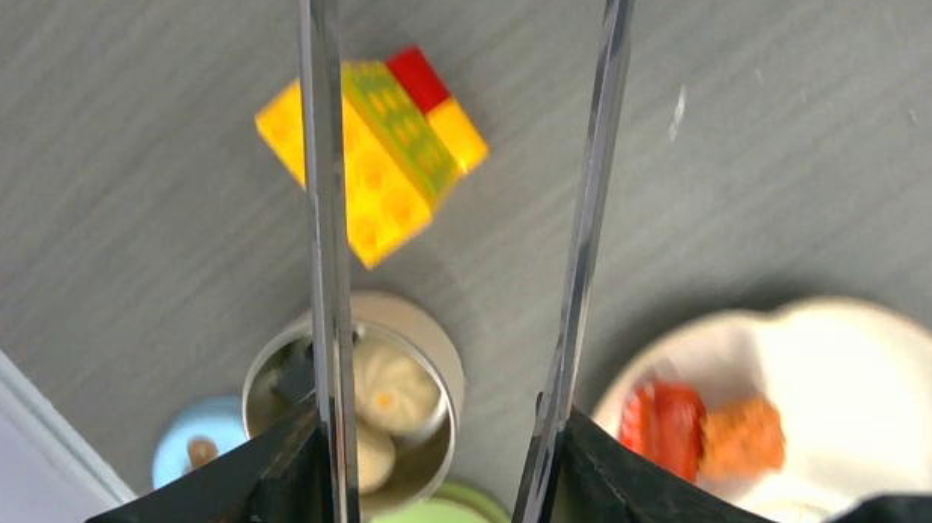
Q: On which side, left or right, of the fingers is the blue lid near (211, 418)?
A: For the blue lid near (211, 418), it's left.
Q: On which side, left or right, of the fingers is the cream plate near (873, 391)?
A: For the cream plate near (873, 391), it's right.
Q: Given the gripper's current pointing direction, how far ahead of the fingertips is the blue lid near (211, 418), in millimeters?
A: About 133 mm along the axis.
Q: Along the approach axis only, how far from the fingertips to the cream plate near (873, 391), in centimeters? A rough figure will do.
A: 11 cm or so.
